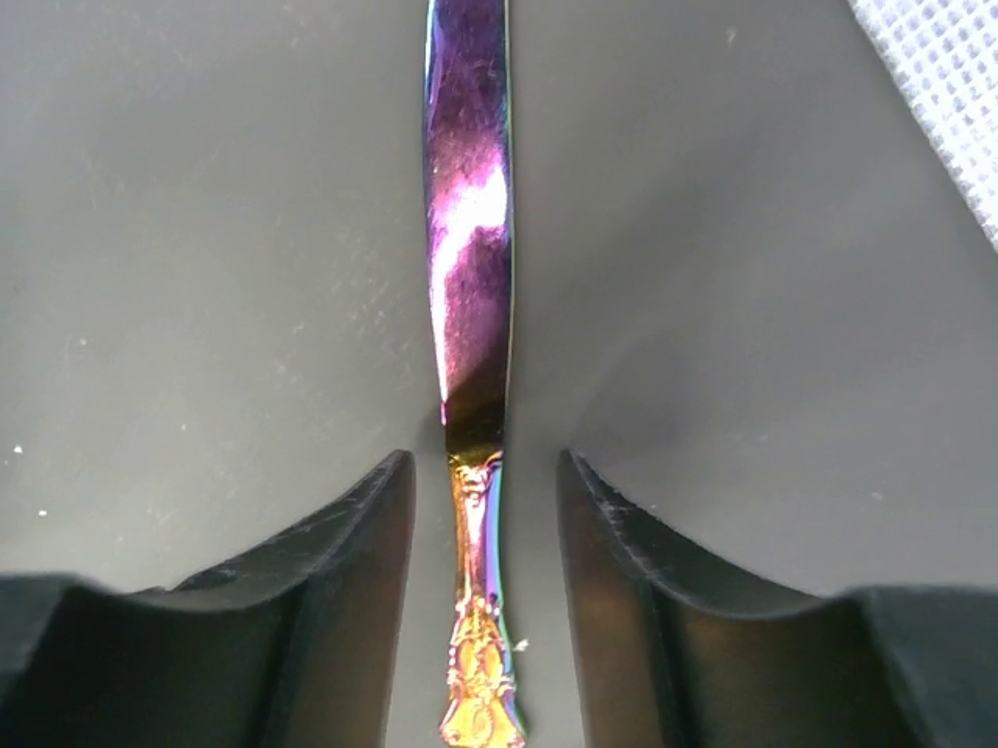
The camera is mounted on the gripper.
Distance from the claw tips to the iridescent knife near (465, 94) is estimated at 3 inches.
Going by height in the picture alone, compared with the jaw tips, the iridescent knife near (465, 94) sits higher.
